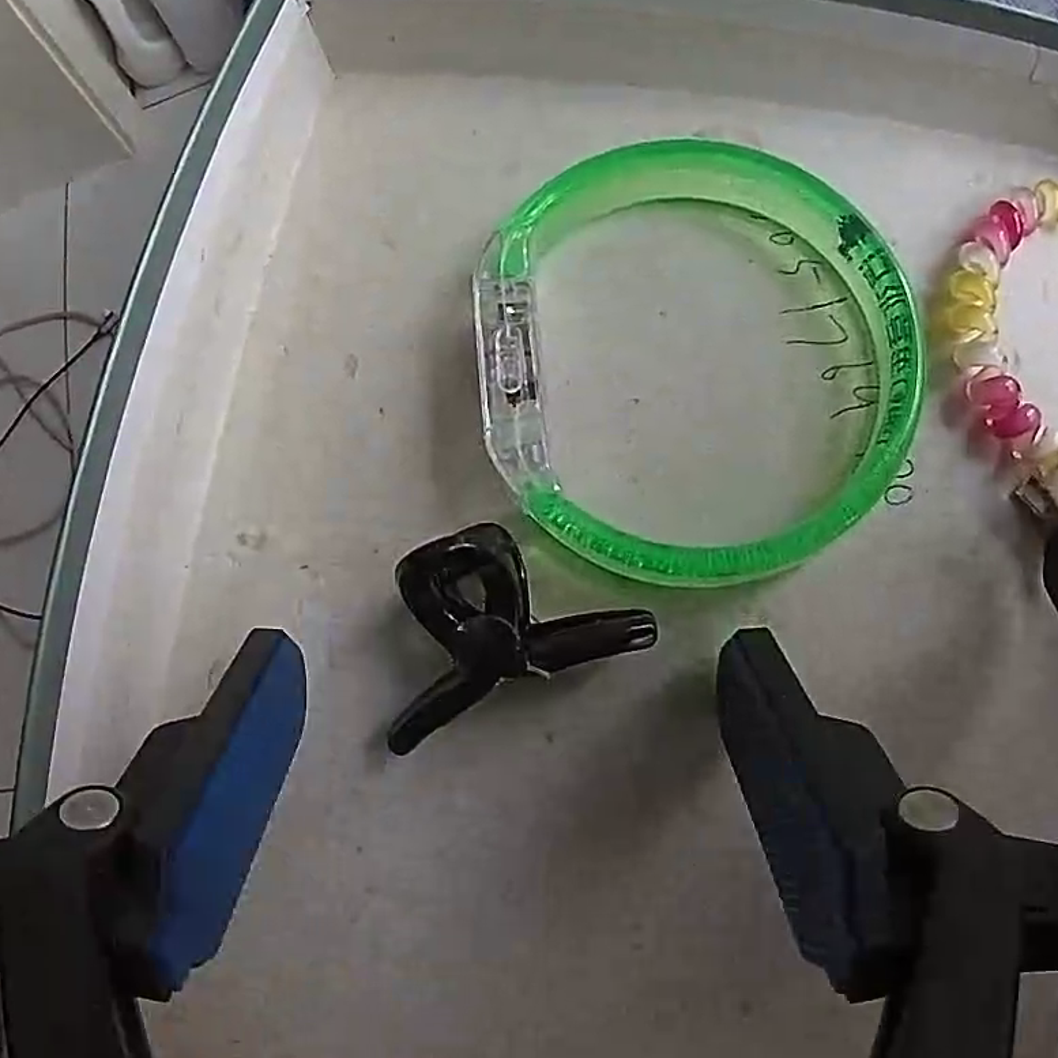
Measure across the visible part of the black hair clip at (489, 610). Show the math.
Physical span ≈ 2.3 cm
Opposite edges: (456, 533), (519, 677)
Apparent span = √((519 - 456)² + (677 - 533)²) = 157 px
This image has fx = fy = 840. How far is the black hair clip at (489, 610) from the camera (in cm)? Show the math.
Distance = focal length × physical span / apparent span = 840 × 2.3 / 157 = 12.3 cm
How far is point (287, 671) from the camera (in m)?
0.108
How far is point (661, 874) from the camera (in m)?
0.118
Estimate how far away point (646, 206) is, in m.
0.152
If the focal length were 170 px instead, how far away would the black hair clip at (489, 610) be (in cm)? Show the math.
Distance = focal length × physical span / apparent span = 170 × 2.3 / 157 = 2.5 cm
